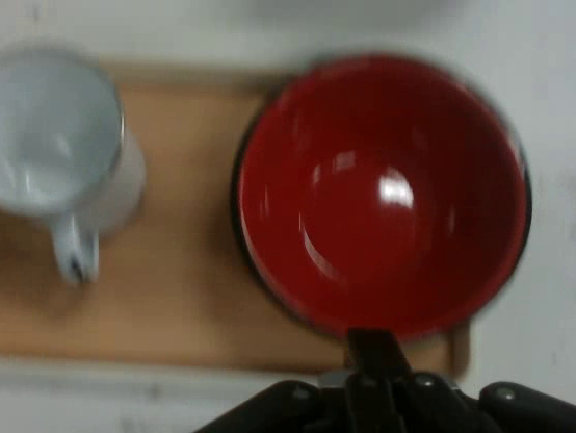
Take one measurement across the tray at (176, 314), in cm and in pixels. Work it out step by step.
Real size ≈ 20.0 cm
Edges: (146, 383), (166, 64)
Size in pixels = sqrt((166 - 146)^2 + (383 - 64)^2) = 320 px
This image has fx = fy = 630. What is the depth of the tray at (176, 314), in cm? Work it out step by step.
Distance = focal length * real size / size in pixels = 630 * 20.0 / 320 = 39.4 cm
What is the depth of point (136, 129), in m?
0.398
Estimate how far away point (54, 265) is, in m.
0.383
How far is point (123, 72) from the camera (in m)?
0.405
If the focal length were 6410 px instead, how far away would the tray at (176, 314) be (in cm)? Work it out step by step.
Distance = focal length * real size / size in pixels = 6410 * 20.0 / 320 = 400.6 cm
